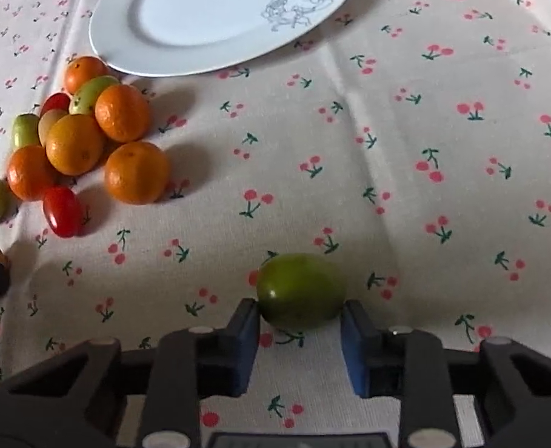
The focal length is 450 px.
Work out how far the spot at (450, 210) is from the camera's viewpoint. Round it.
Around 18 centimeters
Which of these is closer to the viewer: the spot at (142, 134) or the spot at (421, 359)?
The spot at (421, 359)
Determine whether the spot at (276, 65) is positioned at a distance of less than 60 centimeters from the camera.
Yes
